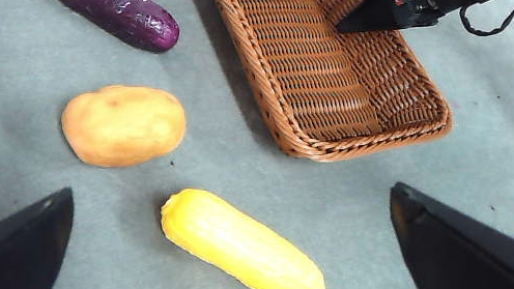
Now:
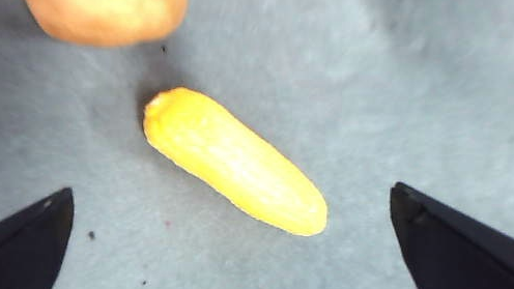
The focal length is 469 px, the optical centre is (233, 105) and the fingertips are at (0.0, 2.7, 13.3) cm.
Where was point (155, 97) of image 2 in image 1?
[168, 199]
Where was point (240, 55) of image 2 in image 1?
[234, 161]
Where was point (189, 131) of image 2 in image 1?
[196, 220]
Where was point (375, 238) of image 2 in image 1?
out of view
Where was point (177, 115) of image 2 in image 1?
[187, 209]
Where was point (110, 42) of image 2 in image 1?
[129, 162]
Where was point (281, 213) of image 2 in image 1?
[284, 285]
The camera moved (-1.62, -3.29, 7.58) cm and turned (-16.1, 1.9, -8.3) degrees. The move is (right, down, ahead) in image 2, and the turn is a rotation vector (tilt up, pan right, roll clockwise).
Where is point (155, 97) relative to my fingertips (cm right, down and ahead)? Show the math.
Match in image 1: (168, 199)
Lens distortion: small
With the camera's turn undone = (168, 199) rotated by (16.1, -1.9, 8.3) degrees = (150, 55)
Shift in y = 55 - 97 = -42 px
Pixels from centre = 55 - 105 = -50 px
Depth = (focal length × move down - pixels from centre × move ahead) / shift = (469 × (-3.29) - (-50) × 7.58) / (-42) = (-1543.01 - (-379)) / (-42) = -1164.01 / (-42) = 27.7 cm
Right of the camera = (x - centre x) × depth / focal length = (155 - 233) × 27.7 / 469 = -4.6 cm
Down from the camera = (y - centre y) × depth / focal length = (97 - 105) × 27.7 / 469 = -0.5 cm
Offset = (right, down, depth) - fingertips = (-4.6, -0.5, 27.7) - (0.0, 2.7, 13.3) = (-4.6, -3.2, 14.4) cm
Is that point where the fingertips would close? no
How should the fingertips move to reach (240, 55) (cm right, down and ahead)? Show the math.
Match in image 1: (234, 161)
Lens distortion: small
With the camera's turn undone = (234, 161) rotated by (16.1, -1.9, 8.3) degrees = (220, 27)
Shift in y = 27 - 55 = -28 px
Pixels from centre = 27 - 105 = -78 px
Depth = (focal length × move down - pixels from centre × move ahead) / shift = (469 × (-3.29) - (-78) × 7.58) / (-28) = (-1543.01 - (-591.24)) / (-28) = -951.77 / (-28) = 34.0 cm
Right of the camera = (x - centre x) × depth / focal length = (240 - 233) × 34.0 / 469 = 0.5 cm
Down from the camera = (y - centre y) × depth / focal length = (55 - 105) × 34.0 / 469 = -3.6 cm
Offset = (right, down, depth) - fingertips = (0.5, -3.6, 34.0) - (0.0, 2.7, 13.3) = (0.5, -6.3, 20.7) cm
Is that point where the fingertips would close? no
